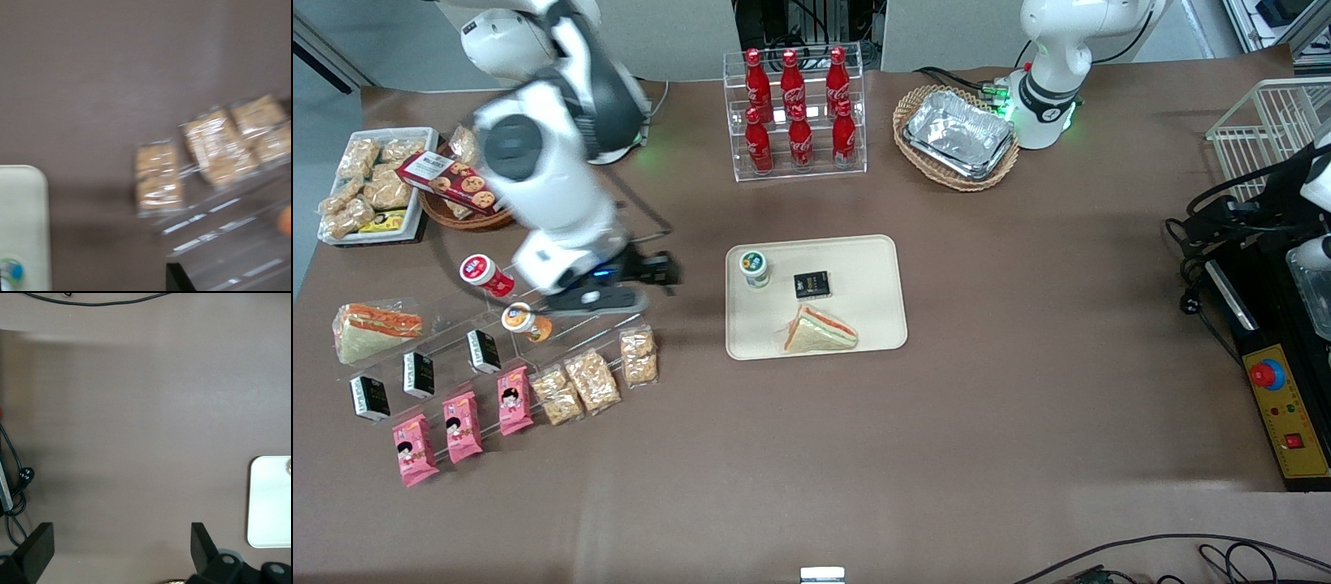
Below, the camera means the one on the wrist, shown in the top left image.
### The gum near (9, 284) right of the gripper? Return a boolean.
false

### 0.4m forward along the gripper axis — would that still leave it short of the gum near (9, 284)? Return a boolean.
false

